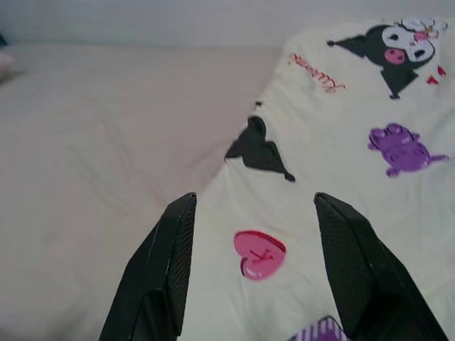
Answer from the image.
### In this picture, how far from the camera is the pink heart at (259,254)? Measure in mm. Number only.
357

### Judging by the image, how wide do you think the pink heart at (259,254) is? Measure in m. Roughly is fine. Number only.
0.05

